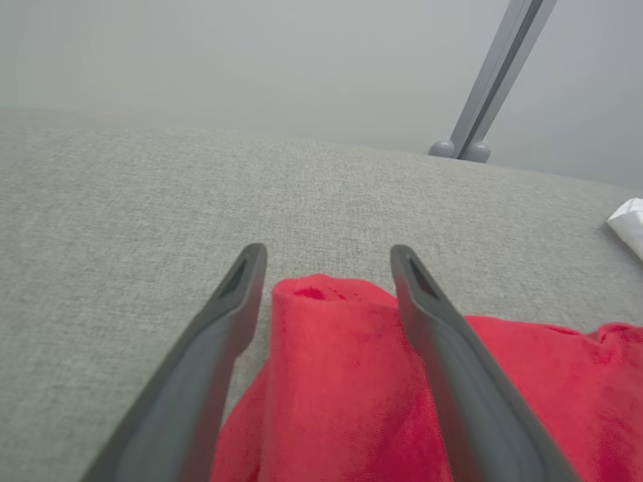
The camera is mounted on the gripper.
The z-distance from the camera to the surface at [130, 92] is 521 mm.
In this photo, of the surface at [589, 127] and the surface at [336, 195], the more distant one is the surface at [589, 127].
Measured from the camera, the farther of the surface at [241, 52] and the surface at [575, 202] is the surface at [241, 52].
Seen from the camera, the surface at [536, 111] lies at a depth of 497 mm.
Relative to the camera, the surface at [563, 90] sits at a depth of 469 mm.
The 3D distance between the surface at [130, 92] and the surface at [563, 90] comes to 680 mm.
The surface at [589, 127] and the surface at [336, 195] sit about 555 mm from each other.
